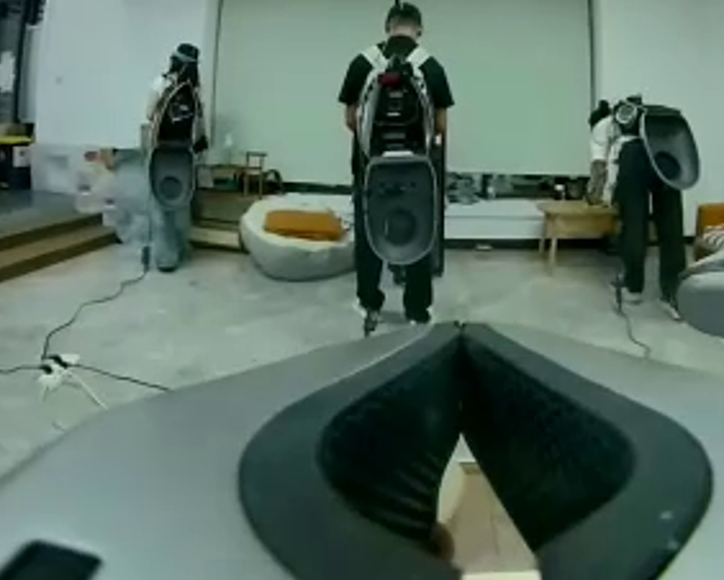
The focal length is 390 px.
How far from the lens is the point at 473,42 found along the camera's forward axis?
2762 mm

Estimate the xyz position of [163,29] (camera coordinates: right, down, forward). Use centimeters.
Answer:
(-216.2, -237.9, 318.9)

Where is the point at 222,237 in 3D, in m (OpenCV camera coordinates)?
(-1.199, -0.399, 3.347)

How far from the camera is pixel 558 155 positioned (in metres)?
2.987

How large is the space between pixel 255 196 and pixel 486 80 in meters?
2.319

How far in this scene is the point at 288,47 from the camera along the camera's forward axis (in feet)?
10.454

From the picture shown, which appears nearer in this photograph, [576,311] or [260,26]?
[576,311]

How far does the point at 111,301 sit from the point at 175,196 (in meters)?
0.811

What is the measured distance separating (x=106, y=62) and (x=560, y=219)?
473.0 cm

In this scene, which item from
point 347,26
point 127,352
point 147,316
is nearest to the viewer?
point 127,352

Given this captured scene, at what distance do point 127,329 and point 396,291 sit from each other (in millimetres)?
1537

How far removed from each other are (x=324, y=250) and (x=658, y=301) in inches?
86.36

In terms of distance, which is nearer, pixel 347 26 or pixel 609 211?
pixel 609 211

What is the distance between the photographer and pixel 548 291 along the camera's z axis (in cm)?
236.0

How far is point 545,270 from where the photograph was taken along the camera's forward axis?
8.781 feet

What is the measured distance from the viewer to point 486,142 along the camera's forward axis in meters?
3.089

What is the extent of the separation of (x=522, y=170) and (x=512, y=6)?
1.546 m

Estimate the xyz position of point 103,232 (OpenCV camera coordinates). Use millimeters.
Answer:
(-2357, -364, 3380)

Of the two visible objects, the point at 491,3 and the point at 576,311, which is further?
the point at 491,3

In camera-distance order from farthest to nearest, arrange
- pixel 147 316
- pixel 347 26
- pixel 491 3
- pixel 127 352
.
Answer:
pixel 347 26 > pixel 491 3 > pixel 147 316 > pixel 127 352

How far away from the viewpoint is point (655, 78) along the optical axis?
2.367 meters

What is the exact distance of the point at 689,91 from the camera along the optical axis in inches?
91.51

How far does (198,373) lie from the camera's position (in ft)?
5.745
